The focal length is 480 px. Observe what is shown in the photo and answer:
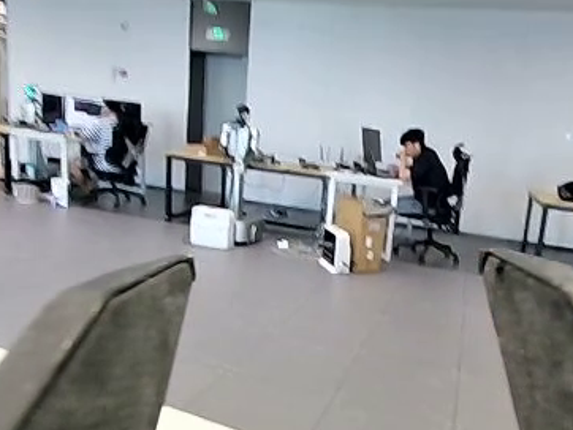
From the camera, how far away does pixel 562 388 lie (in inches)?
2.48

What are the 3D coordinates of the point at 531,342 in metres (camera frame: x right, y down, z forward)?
(0.039, 0.021, 0.073)

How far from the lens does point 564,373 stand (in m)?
0.06

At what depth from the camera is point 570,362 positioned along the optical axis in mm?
61

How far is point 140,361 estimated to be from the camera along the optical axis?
0.272ft

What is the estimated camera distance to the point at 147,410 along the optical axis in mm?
85

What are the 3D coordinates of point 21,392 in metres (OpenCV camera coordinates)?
(-0.033, 0.022, 0.066)

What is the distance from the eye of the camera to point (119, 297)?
0.08 metres

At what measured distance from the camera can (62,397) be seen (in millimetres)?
67

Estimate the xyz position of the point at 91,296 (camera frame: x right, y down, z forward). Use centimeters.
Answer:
(-2.9, 1.2, 7.6)

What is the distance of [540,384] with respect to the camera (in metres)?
0.07

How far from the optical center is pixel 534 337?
2.85 inches
